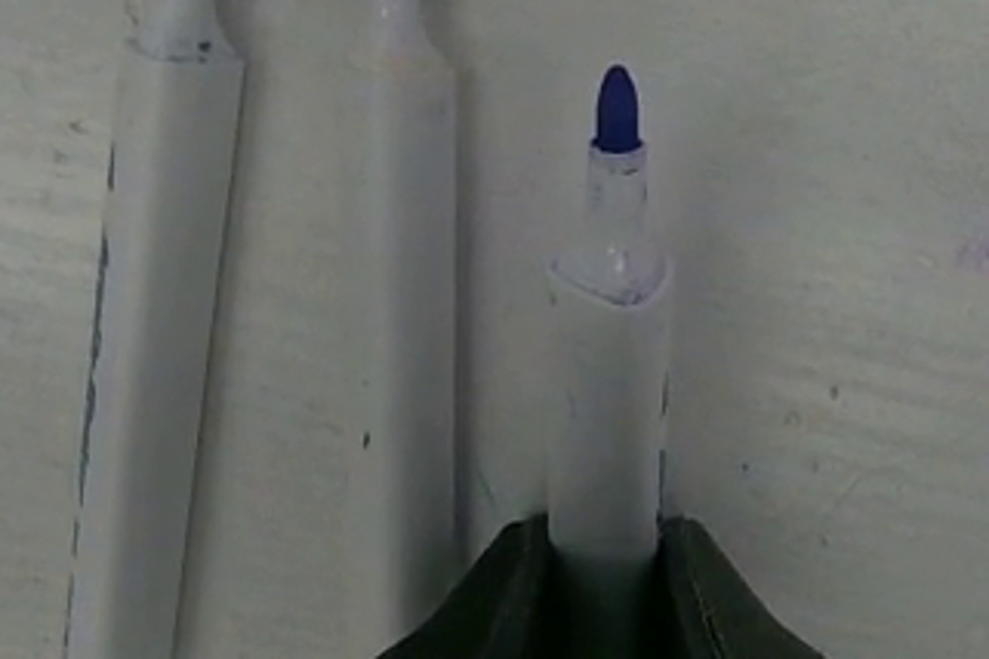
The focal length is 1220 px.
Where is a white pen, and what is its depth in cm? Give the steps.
Position in the image: (174, 133)
Opposite edges: (96, 289), (212, 303)
Size in pixels = √((212 - 96)² + (303 - 289)²) = 117 px
True size ≈ 1.2 cm
Distance from the camera = focal length · true size / size in pixels = 1220 · 1.2 / 117 = 12.5 cm
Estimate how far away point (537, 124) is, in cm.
13.4
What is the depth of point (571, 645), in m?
0.136
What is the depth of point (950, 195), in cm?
13.8
